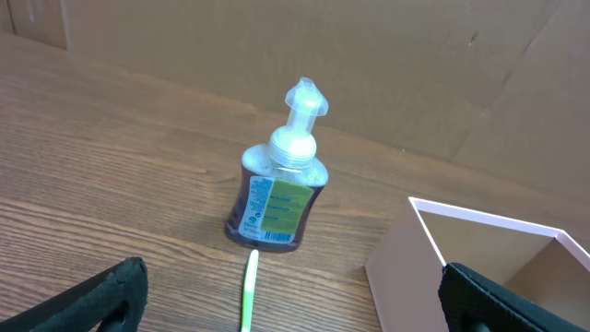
gripper has to go right for the bottle? Answer yes or no. -> no
tcp to the bottle along the approach axis, how far -> about 16 cm
the green toothbrush less than 9 cm from the end effector fingertips
Answer yes or no. -> no
